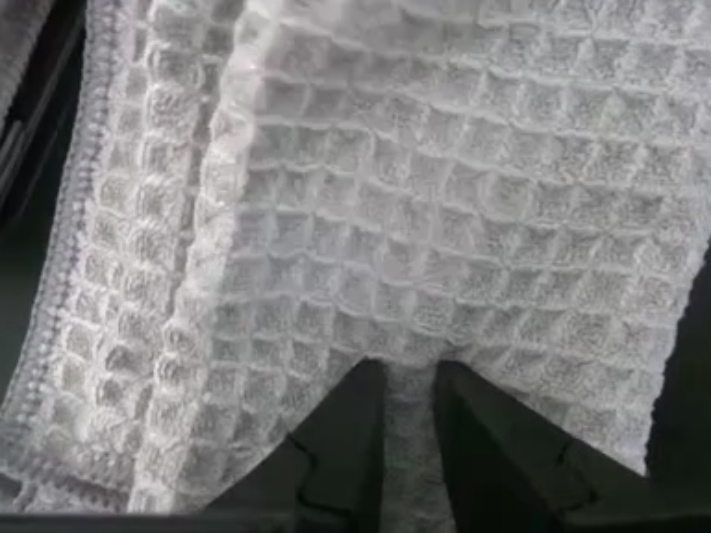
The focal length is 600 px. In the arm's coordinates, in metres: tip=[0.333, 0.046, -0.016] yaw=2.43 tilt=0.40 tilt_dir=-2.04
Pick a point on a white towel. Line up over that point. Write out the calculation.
White towel: pixel (399, 350)
Going straight down, the gripper lands at: (414, 393)
Gap right in the picture: about -0.002 m
Gap up in the picture: about 0.008 m
Picture right, in the arm's axes = (cos(yaw), sin(yaw)) = (cos(2.43), sin(2.43)) = (-0.757, 0.653)
Picture up, in the arm's axes = (-sin(yaw), cos(yaw)) = (-0.653, -0.757)
Move = gap right * picture right + gap up * picture up = -0.002 * (-0.757, 0.653) + 0.008 * (-0.653, -0.757) = (-0.004, -0.007) m
New position = tip + move = (0.333, 0.046) + (-0.004, -0.007) = (0.329, 0.039) m
Distance to move = sqrt((-0.004)^2 + (-0.007)^2) = 0.008 m
Lined up before the move (within 0.02 m)? 0.008 < 0.02, so yes
